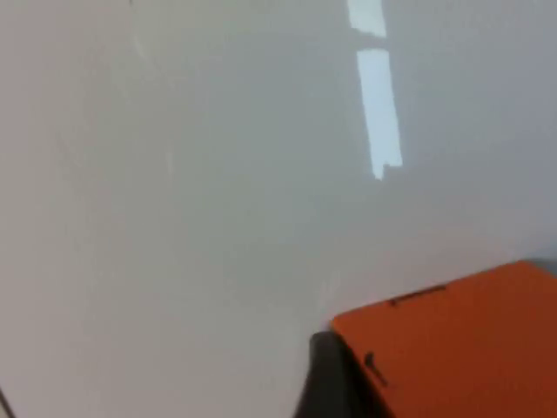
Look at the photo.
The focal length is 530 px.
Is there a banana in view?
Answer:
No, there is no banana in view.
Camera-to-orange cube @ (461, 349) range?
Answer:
The camera sees the orange cube @ (461, 349) at a depth of 106mm.
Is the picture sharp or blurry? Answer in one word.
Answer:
Blurry
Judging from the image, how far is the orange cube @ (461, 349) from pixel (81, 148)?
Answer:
Taking depth into account, the orange cube @ (461, 349) and pixel (81, 148) are 88mm apart.
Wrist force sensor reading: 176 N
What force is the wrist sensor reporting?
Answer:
The wrist sensor is reporting a force of 176 N.
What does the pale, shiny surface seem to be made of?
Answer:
It seems to be made of a smooth, glossy material, perhaps laminate or plastic.
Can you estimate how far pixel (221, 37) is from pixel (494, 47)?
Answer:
The distance separating pixel (494, 47) and pixel (221, 37) is roughly 64mm.
